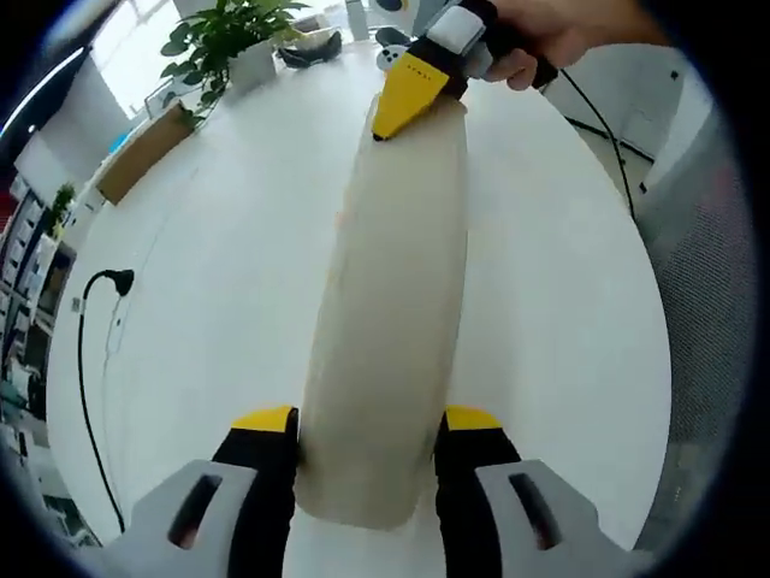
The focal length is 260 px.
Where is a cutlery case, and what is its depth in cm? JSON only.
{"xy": [391, 301], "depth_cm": 8.8}
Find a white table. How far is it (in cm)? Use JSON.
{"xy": [217, 313], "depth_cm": 18.2}
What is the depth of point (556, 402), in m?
0.12
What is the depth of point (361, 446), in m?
0.08
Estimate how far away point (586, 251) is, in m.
0.16
